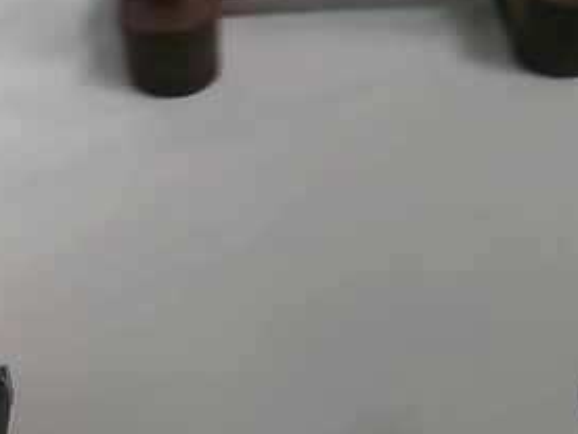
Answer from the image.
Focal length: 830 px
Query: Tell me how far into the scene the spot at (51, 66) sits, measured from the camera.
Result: 21.9 centimetres
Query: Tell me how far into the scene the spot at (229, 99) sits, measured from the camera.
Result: 20.8 centimetres
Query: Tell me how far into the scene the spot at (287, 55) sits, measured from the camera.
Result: 22.0 centimetres
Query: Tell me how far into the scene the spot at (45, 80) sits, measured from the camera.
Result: 21.5 centimetres
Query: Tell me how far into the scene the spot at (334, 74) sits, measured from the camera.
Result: 21.4 centimetres
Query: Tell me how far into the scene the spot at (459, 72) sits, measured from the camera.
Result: 21.4 centimetres
